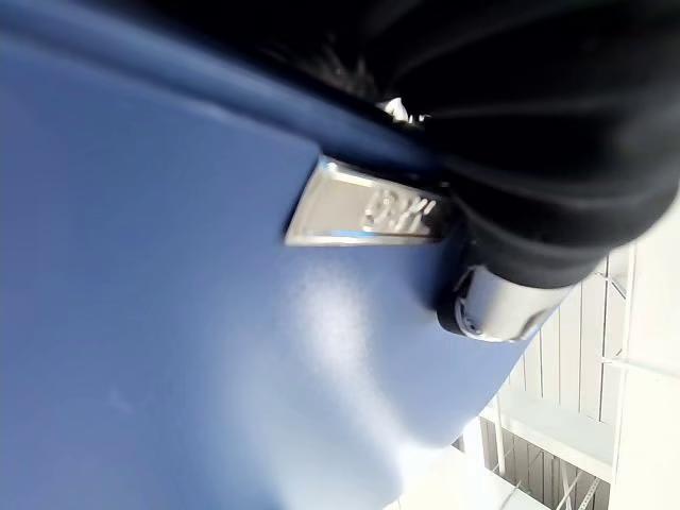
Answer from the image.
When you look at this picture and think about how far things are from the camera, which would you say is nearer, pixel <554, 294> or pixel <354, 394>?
That would be pixel <554, 294>.

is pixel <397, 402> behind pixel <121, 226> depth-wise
Yes

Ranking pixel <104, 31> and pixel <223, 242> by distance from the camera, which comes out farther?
That's pixel <223, 242>.

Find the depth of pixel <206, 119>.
Close to 4.8 centimeters.

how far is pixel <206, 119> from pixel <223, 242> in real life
Straight line: 2.0 centimeters.

